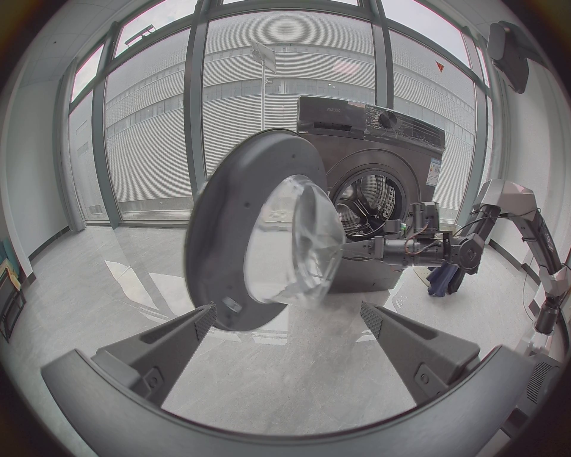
How far off is the spot at (241, 117) from whoever took this picture?
1) 101.7 cm 2) 205.5 cm
-> 1)
how far is it the spot at (187, 199) to the spot at (234, 341)
1) 491.6 cm 2) 129.4 cm 3) 252.2 cm
-> 2)
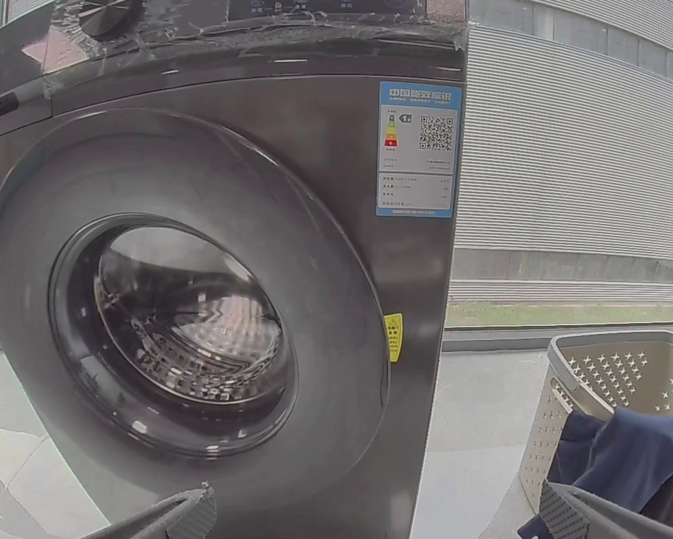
How far off is the spot at (472, 182) from whoever took this picture?
1) 219.7 cm 2) 105.0 cm
-> 2)
how far is it the washing machine at (265, 247) to the basket at (627, 373)
1) 79.3 cm 2) 149.4 cm
-> 1)
